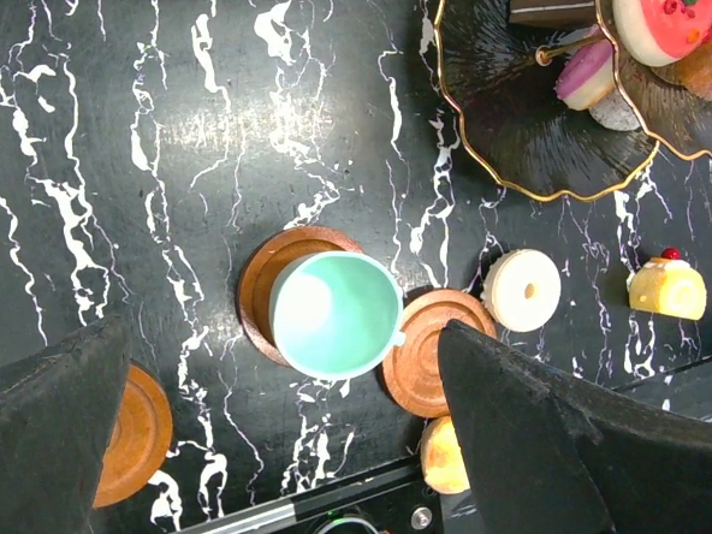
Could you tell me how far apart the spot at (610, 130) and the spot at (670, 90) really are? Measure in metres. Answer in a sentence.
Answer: The segment joining the spot at (610, 130) and the spot at (670, 90) has a length of 0.137 m.
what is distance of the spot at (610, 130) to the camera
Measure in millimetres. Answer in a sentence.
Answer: The spot at (610, 130) sits 481 mm from the camera.
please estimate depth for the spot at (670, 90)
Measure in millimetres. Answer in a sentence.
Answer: The spot at (670, 90) sits 346 mm from the camera.
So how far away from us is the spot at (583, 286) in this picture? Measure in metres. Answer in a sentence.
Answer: The estimated depth of the spot at (583, 286) from the camera is 0.516 m.
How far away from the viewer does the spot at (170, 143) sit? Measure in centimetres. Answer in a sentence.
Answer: From the lens, the spot at (170, 143) is about 34.7 cm away.
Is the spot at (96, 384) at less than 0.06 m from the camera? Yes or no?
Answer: No.
